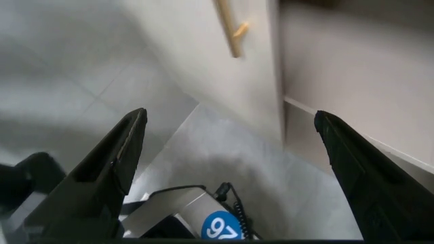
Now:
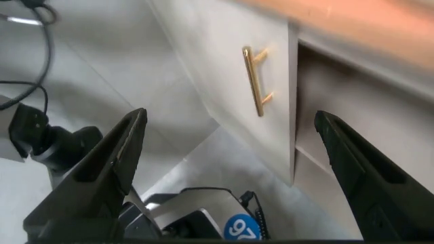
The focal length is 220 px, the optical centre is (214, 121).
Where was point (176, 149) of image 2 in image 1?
[144, 148]
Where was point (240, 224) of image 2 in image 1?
[218, 223]
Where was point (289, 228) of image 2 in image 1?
[277, 213]
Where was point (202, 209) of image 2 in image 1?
[174, 214]
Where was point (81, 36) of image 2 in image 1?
out of view
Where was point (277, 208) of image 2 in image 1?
[261, 194]
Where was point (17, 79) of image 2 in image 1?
out of view
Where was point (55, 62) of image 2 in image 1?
out of view
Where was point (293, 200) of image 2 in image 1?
[276, 183]
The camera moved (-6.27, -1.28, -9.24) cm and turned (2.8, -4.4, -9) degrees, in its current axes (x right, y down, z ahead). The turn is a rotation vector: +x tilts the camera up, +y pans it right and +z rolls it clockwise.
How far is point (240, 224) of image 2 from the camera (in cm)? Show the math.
Match in image 1: (218, 223)
Lens distortion: small
Without the rotation = (218, 223) rotated by (-2.8, 4.4, 9) degrees = (218, 237)
Parallax in x = 218 - 240 = -22 px
Pixels from centre = 218 - 214 = 4 px
Depth = (focal length × move right - pixels from centre × move ahead) / parallax = (220 × (-6.27) - 4 × (-9.24)) / (-22) = (-1379.4 - (-36.96)) / (-22) = -1342.44 / (-22) = 61.0 cm
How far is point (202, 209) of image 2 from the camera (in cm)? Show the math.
Match in image 1: (174, 214)
Lens distortion: small
Without the rotation = (174, 214) rotated by (-2.8, 4.4, 9) degrees = (176, 219)
Parallax in x = 176 - 202 = -26 px
Pixels from centre = 176 - 214 = -38 px
Depth = (focal length × move right - pixels from centre × move ahead) / parallax = (220 × (-6.27) - (-38) × (-9.24)) / (-26) = (-1379.4 - 351.12) / (-26) = -1730.52 / (-26) = 66.6 cm
